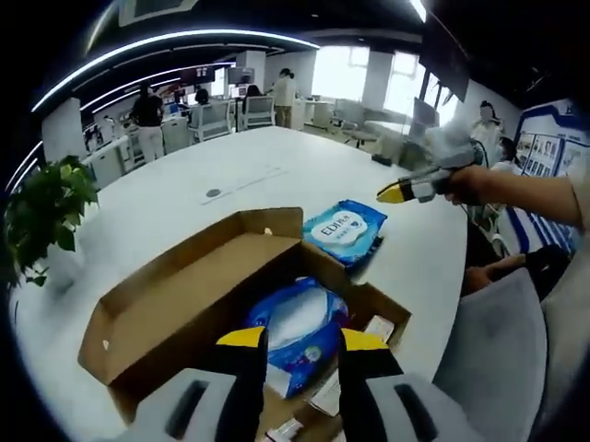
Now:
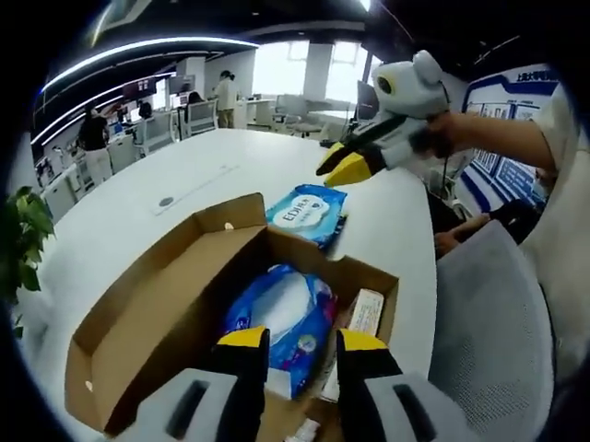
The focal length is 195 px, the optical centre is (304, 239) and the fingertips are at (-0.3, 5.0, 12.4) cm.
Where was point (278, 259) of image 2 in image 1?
[308, 271]
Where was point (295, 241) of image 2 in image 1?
[324, 260]
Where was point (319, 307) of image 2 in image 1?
[332, 323]
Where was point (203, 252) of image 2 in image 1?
[240, 251]
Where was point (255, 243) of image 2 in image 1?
[288, 254]
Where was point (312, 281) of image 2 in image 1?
[333, 298]
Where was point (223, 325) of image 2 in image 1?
[243, 322]
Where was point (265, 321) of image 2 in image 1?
[281, 326]
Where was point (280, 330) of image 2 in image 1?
[292, 336]
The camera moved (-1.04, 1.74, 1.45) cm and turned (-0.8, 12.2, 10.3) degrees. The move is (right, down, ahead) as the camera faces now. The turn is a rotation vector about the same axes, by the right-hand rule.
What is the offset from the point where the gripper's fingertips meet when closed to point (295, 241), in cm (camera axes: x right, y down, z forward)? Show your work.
Match in image 1: (324, 260)
Lens distortion: small
Without the rotation = (324, 260) rotated by (0.8, -12.2, -10.3) degrees = (286, 257)
Shift in y = 257 - 241 = 16 px
Pixels from centre = 257 - 239 = 18 px
Depth = (focal length * move down - pixels from centre * move ahead) / shift = (195 * 1.74 - 18 * 1.45) / 16 = (339.3 - 26.1) / 16 = 313.2 / 16 = 19.6 cm
Right of the camera = (x - centre x) * depth / focal length = (295 - 304) * 19.6 / 195 = -0.9 cm
Down from the camera = (y - centre y) * depth / focal length = (241 - 239) * 19.6 / 195 = 0.2 cm
From the fingertips = (right, down, depth) - fingertips = (-0.9, 0.2, 19.6) - (-0.3, 5.0, 12.4) = (-0.6, -4.8, 7.2) cm
If I closed now, would that point be between the fingertips? no
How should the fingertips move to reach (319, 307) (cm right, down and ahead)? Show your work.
Match in image 1: (332, 323)
Lens distortion: too large to triangulate
Depth by eye: about 17.6 cm
Right of the camera: about 1.4 cm
Down from the camera: about 6.4 cm
From the fingertips = (right, down, depth) - fingertips = (1.4, 6.4, 17.6) - (-0.3, 5.0, 12.4) = (1.7, 1.4, 5.2) cm
If I closed now, would that point be between the fingertips? no
